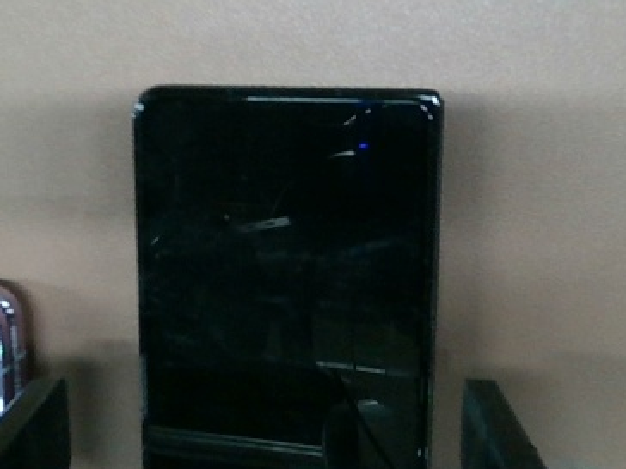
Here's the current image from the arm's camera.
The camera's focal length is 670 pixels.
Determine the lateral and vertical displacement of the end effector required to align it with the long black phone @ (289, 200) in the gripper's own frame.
right 0.6 cm / up 5.0 cm
